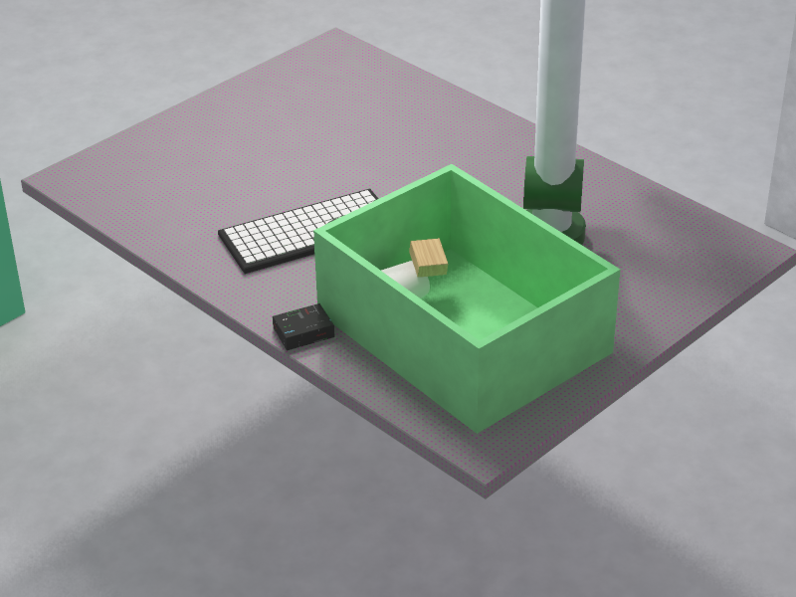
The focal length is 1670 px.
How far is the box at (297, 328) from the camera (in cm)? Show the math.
Physical size ~ 9.1 cm
Edges: (277, 334), (329, 319)
Size in the image = sqrt((329 - 277)**2 + (334 - 319)**2) = 54 px
Depth = focal length * physical size / size in the image = 1670 * 9.1 / 54 = 281.4 cm
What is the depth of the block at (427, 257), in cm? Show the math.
Physical size ~ 5.5 cm
Edges: (412, 259), (444, 256)
Size in the image = sqrt((444 - 412)**2 + (259 - 256)**2) = 32 px
Depth = focal length * physical size / size in the image = 1670 * 5.5 / 32 = 287.0 cm
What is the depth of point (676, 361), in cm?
382.0
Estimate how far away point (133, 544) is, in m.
3.386
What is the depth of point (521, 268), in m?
2.812
